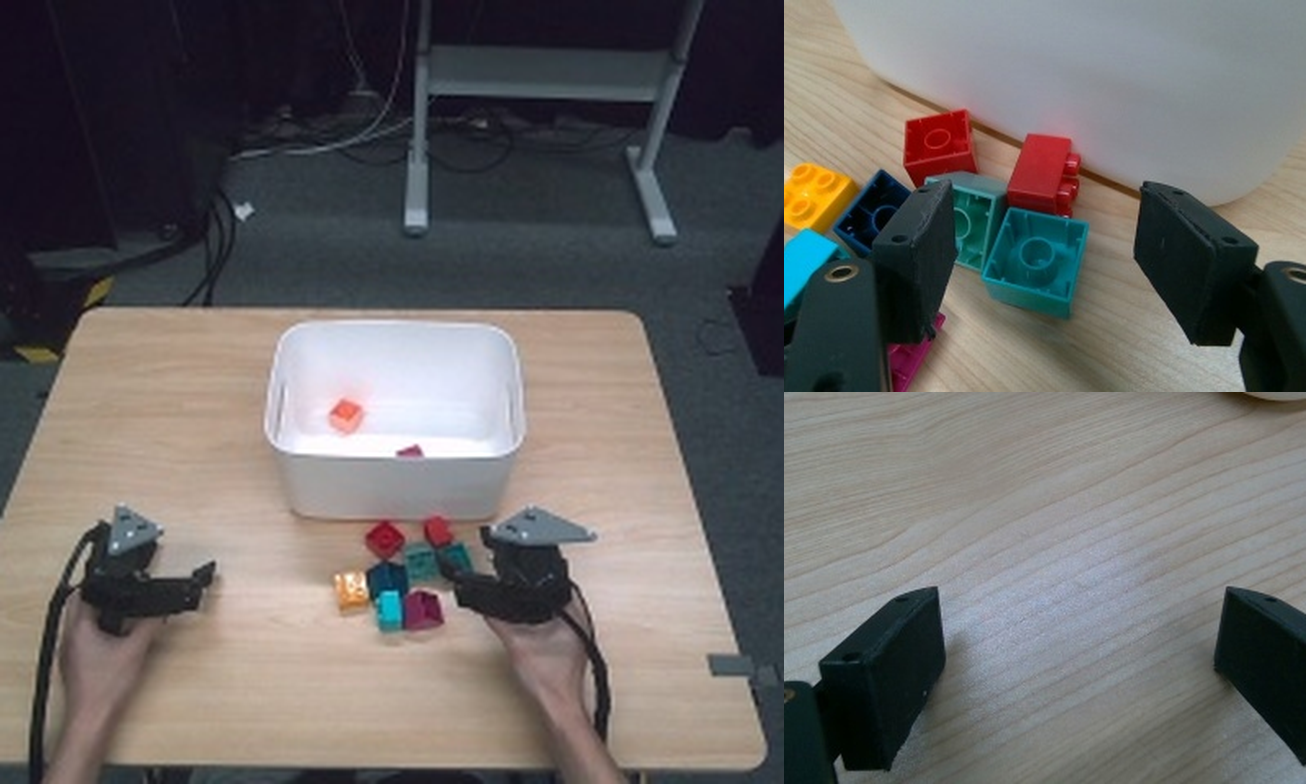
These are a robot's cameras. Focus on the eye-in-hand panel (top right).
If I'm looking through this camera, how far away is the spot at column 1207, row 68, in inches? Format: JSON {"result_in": 3.9}
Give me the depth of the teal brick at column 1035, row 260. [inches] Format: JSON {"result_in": 5.3}
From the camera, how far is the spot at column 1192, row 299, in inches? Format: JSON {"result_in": 3.1}
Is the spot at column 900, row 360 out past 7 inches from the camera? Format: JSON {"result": false}
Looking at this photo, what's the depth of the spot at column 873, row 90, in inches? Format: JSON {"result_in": 9.0}
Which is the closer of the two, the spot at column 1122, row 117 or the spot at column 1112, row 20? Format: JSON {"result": "spot at column 1112, row 20"}
